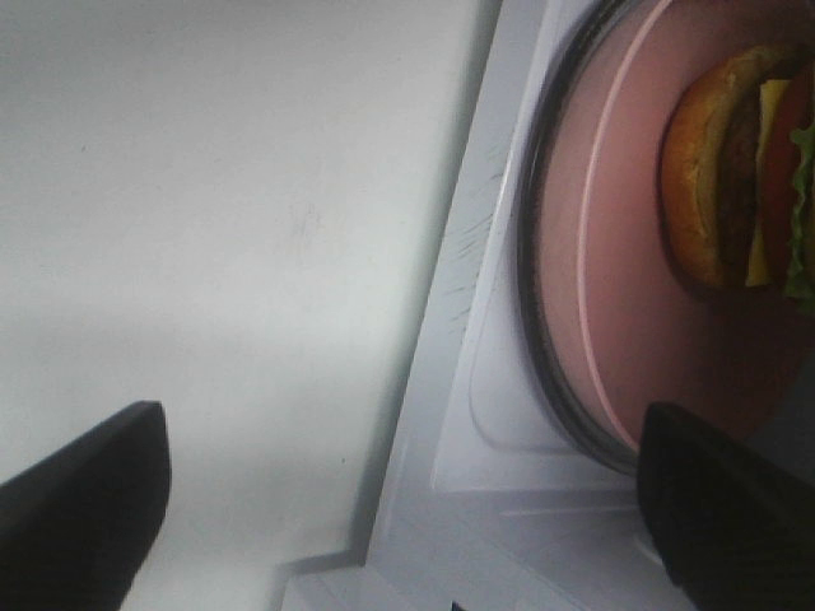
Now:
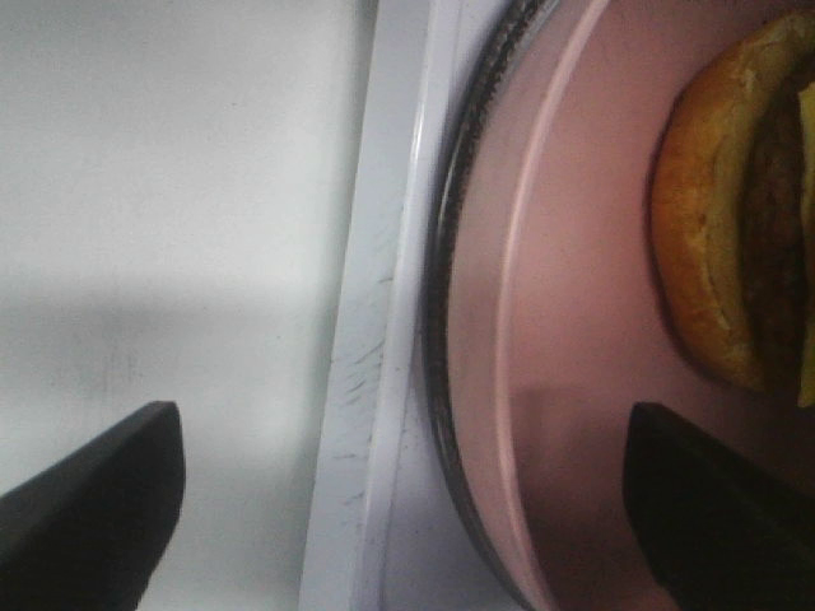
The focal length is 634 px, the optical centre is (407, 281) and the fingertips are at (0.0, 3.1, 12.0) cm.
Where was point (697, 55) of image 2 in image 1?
[700, 65]
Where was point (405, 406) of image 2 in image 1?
[498, 260]
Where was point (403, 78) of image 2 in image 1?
[520, 53]
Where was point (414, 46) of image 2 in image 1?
[530, 36]
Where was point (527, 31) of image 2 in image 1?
[600, 32]
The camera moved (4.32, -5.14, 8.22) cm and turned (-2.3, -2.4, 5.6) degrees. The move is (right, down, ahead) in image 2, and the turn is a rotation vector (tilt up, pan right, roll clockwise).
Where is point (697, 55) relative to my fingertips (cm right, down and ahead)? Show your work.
Match in image 1: (700, 65)
Lens distortion: small
With the camera's turn undone = (700, 65) rotated by (2.3, 2.4, -5.6) degrees = (713, 1)
Disparity in y = 1 − 55 = -54 px
Pixels from centre = 1 − 281 = -280 px
Depth = (focal length × move down − pixels from centre × move ahead) ÷ disparity = (634 × (-5.14) − (-280) × 8.22) ÷ (-54) = (-3258.76 − (-2301.6)) ÷ (-54) = -957.16 ÷ (-54) = 17.7 cm
Right of the camera = (x − centre x) × depth ÷ focal length = (697 − 407) × 17.7 ÷ 634 = 8.1 cm
Down from the camera = (y − centre y) × depth ÷ focal length = (55 − 281) × 17.7 ÷ 634 = -6.3 cm
Offset = (right, down, depth) − fingertips = (8.1, -6.3, 17.7) − (0.0, 3.1, 12.0) = (8.1, -9.4, 5.7) cm
Between the fingers? no
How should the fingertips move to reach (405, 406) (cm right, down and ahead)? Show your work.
Match in image 1: (498, 260)
Lens distortion: small
With the camera's turn undone = (498, 260) rotated by (2.3, 2.4, -5.6) degrees = (522, 224)
Disparity in y = 224 − 406 = -182 px
Pixels from centre = 224 − 281 = -57 px
Depth = (focal length × move down − pixels from centre × move ahead) ÷ disparity = (634 × (-5.14) − (-57) × 8.22) ÷ (-182) = (-3258.76 − (-468.54)) ÷ (-182) = -2790.22 ÷ (-182) = 15.3 cm
Right of the camera = (x − centre x) × depth ÷ focal length = (405 − 407) × 15.3 ÷ 634 = 0.0 cm
Down from the camera = (y − centre y) × depth ÷ focal length = (406 − 281) × 15.3 ÷ 634 = 3.0 cm
Offset = (right, down, depth) − fingertips = (0.0, 3.0, 15.3) − (0.0, 3.1, 12.0) = (0.0, -0.1, 3.3) cm
Between the fingers? no
